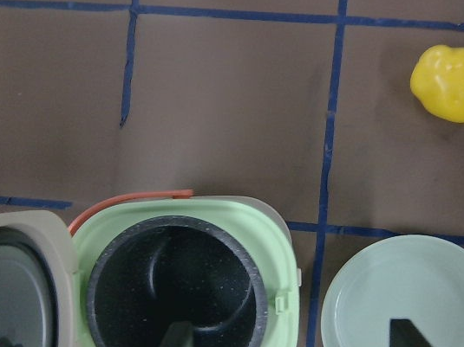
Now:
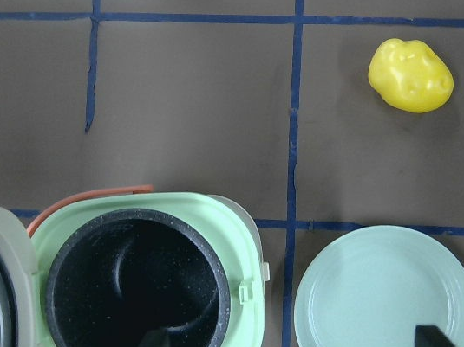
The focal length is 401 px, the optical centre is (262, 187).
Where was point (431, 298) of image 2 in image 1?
[459, 310]
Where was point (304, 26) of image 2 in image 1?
[346, 27]
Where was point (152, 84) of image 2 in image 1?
[188, 80]
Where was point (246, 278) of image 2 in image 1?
[283, 288]
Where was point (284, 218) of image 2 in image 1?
[315, 221]
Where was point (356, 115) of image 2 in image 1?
[394, 121]
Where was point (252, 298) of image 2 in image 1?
[288, 308]
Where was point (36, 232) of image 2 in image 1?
[78, 232]
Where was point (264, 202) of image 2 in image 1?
[296, 205]
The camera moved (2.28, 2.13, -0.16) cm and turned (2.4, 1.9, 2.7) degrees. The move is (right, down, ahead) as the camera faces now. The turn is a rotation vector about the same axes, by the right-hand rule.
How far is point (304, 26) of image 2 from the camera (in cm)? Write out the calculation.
Match in image 1: (346, 27)
Lens distortion: small
Corrected for the turn = (346, 27) rotated by (-2.4, -1.9, -2.7) degrees = (324, 44)
Shift in x = 324 - 304 = 20 px
Pixels from centre = 324 - 262 = 62 px
Depth = (focal length * move right - pixels from centre * move ahead) / shift = (401 * 2.28 - 62 * (-0.16)) / 20 = (914.28 - (-9.92)) / 20 = 924.2 / 20 = 46.2 cm
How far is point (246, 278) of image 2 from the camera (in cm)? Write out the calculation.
Match in image 1: (283, 288)
Lens distortion: small
Corrected for the turn = (283, 288) rotated by (-2.4, -1.9, -2.7) degrees = (275, 305)
Shift in x = 275 - 246 = 29 px
Pixels from centre = 275 - 262 = 13 px
Depth = (focal length * move right - pixels from centre * move ahead) / shift = (401 * 2.28 - 13 * (-0.16)) / 29 = (914.28 - (-2.08)) / 29 = 916.36 / 29 = 31.6 cm
